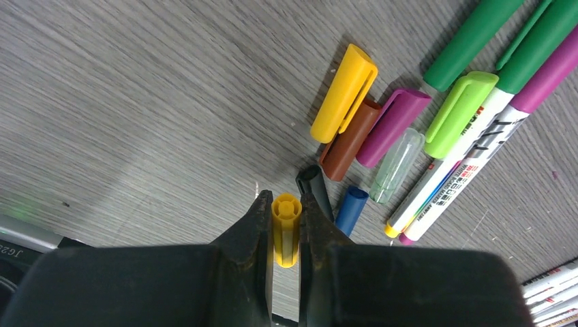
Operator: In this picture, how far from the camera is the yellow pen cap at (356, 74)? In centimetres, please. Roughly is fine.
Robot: Roughly 11 cm.
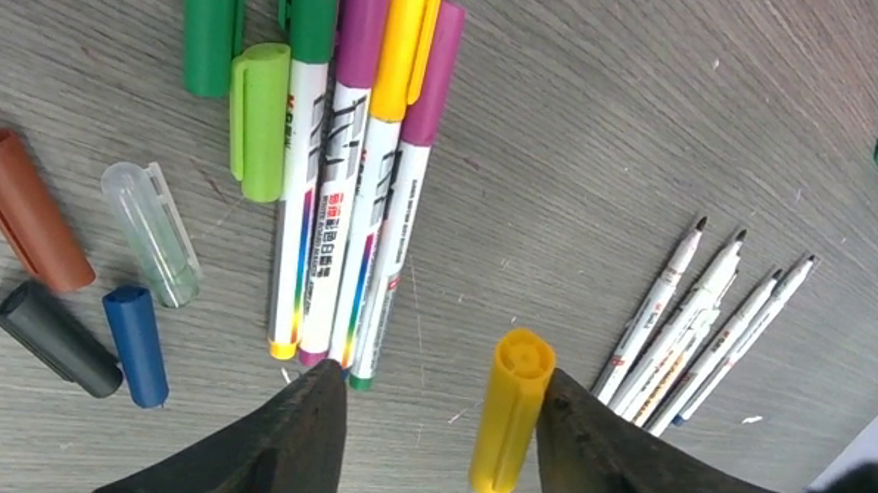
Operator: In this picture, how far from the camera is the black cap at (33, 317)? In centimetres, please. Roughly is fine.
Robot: Roughly 17 cm.
